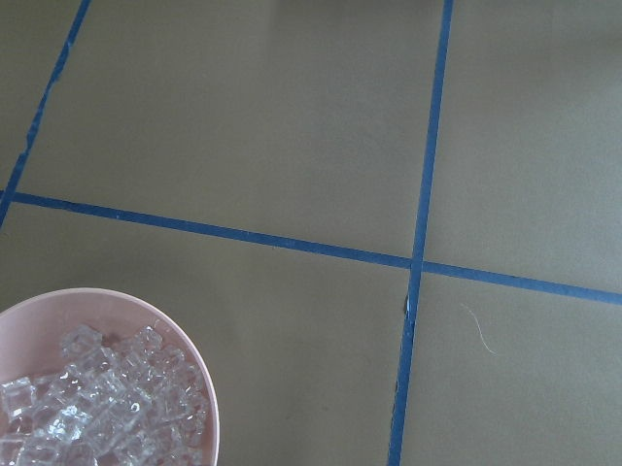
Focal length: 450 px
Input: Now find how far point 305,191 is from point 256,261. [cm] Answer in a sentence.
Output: The 3D distance between point 256,261 and point 305,191 comes to 8.4 cm.
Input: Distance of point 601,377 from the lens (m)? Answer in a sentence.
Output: The range from the camera to point 601,377 is 0.392 m.
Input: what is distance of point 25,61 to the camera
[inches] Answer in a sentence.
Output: In camera coordinates, point 25,61 has a depth of 19.1 in.
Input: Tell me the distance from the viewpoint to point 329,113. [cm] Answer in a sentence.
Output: Point 329,113 has a depth from the camera of 46.6 cm.
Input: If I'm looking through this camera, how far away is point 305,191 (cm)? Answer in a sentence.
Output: Along the camera's viewing axis, point 305,191 is 44.1 cm out.
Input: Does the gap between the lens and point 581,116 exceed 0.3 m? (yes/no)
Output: Yes
